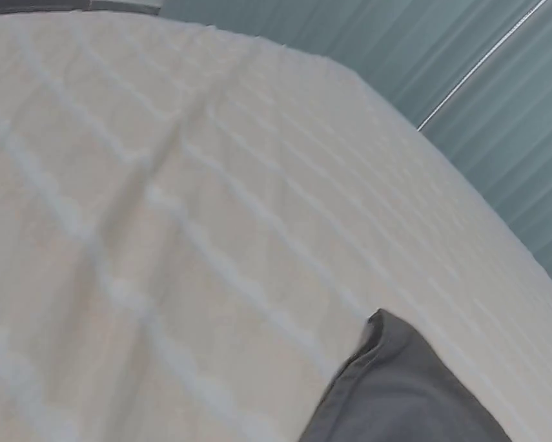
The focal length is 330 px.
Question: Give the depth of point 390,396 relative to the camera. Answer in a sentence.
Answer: From where the picture was taken, point 390,396 is about 209 millimeters away.

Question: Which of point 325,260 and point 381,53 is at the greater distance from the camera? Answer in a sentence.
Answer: In terms of distance to the camera, between point 325,260 and point 381,53 the larger belongs to point 381,53.

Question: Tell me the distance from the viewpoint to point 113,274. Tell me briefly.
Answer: In camera coordinates, point 113,274 has a depth of 194 millimeters.

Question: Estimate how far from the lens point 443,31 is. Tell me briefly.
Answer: The camera is separated from point 443,31 by 1287 millimeters.

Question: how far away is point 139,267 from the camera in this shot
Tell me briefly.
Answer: Looking through the camera, point 139,267 is about 205 millimeters away.

